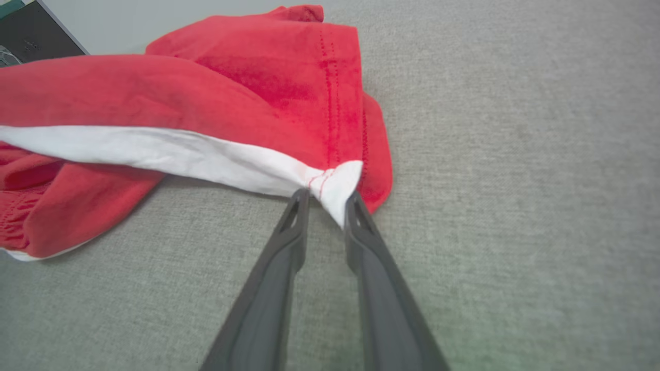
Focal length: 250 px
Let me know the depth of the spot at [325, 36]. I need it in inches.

4.8 inches

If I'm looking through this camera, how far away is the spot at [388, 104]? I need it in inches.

5.6 inches

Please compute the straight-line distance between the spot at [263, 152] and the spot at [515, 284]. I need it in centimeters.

10.7 centimeters

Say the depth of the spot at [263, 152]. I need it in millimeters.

112 millimeters

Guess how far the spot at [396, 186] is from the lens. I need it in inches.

4.4 inches

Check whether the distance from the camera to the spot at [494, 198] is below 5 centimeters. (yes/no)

no

